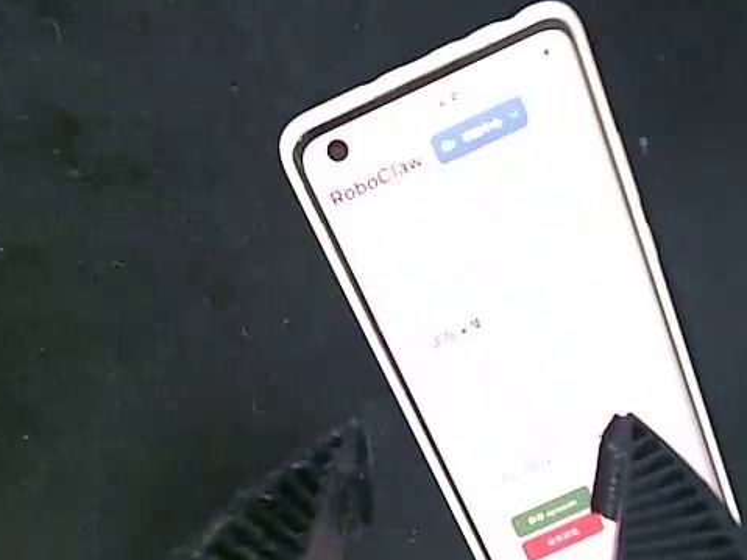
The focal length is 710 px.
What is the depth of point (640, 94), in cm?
17.2
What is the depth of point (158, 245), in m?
0.172
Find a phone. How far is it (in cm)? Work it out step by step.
Location: (506, 331)
Edge pixels: (393, 390), (660, 264)
Apparent size = √((660 − 393)² + (390 − 264)²) = 295 px
Real size ≈ 7.8 cm
Depth = focal length × real size ÷ apparent size = 710 × 7.8 ÷ 295 = 18.8 cm
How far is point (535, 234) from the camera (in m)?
0.179
